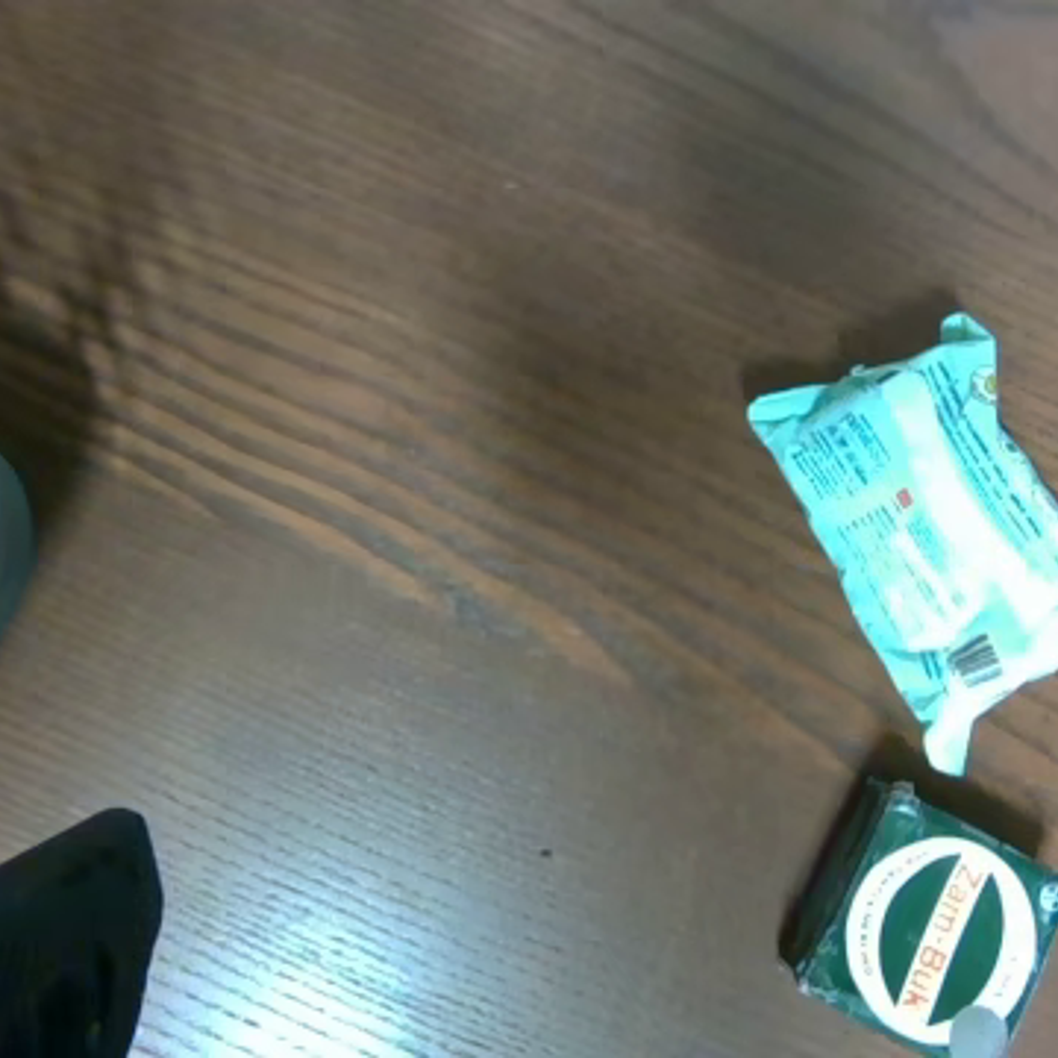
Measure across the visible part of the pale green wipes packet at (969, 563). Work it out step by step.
True size ≈ 10.1 cm
Endpoints: (859, 371), (1035, 677)
Size in pixels = √((1035 − 859)² + (677 − 371)²) = 353 px
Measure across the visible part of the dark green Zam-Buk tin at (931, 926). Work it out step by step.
True size ≈ 6.6 cm
Endpoints: (818, 870), (1036, 979)
Size in pixels = √((1036 − 818)² + (979 − 870)²) = 244 px
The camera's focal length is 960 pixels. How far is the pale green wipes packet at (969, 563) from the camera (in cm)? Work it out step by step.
Distance = focal length × true size ÷ size in pixels = 960 × 10.1 ÷ 353 = 27.5 cm
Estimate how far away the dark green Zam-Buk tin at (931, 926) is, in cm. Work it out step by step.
Distance = focal length × true size ÷ size in pixels = 960 × 6.6 ÷ 244 = 26.0 cm
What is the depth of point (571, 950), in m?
0.282
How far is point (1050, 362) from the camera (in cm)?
32.3
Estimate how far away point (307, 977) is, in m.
0.274
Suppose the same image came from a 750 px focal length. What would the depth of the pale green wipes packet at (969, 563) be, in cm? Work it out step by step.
Distance = focal length × true size ÷ size in pixels = 750 × 10.1 ÷ 353 = 21.5 cm
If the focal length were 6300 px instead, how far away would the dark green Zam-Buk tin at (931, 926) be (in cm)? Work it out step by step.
Distance = focal length × true size ÷ size in pixels = 6300 × 6.6 ÷ 244 = 170.4 cm
